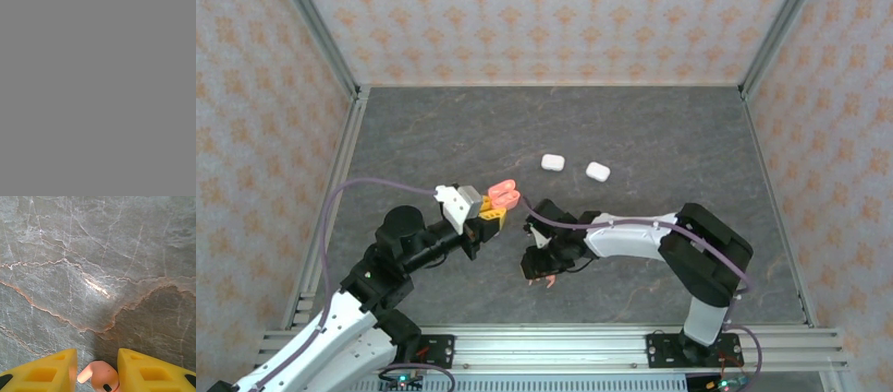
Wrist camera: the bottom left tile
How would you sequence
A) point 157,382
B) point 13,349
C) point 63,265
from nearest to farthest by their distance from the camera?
point 157,382, point 63,265, point 13,349

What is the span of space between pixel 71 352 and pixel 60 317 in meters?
0.029

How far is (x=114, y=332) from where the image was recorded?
0.299 ft

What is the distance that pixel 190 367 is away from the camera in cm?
7.7

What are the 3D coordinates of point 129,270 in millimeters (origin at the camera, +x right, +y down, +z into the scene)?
(15, -11, 79)

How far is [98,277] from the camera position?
87mm

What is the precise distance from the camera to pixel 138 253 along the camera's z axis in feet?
0.245

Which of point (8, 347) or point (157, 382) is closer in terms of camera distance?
point (157, 382)

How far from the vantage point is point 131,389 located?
0.064 m

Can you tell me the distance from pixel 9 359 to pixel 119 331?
0.117 meters

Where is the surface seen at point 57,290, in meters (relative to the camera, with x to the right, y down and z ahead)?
(-0.025, -0.002, 0.103)

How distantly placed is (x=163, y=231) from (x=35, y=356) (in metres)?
0.122

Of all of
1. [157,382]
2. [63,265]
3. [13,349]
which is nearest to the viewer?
[157,382]

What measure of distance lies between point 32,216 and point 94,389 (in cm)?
10.4

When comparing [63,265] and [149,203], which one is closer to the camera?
[149,203]

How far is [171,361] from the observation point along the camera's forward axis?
80 mm

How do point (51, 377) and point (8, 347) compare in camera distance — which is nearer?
point (51, 377)

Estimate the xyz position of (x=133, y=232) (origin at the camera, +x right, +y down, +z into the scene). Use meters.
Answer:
(0.016, -0.027, 0.074)

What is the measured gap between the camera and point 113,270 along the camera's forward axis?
0.082 meters

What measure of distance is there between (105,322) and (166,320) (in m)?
0.031

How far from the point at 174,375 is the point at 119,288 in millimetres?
43

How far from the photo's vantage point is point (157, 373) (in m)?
0.071

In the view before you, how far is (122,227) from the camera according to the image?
0.075m
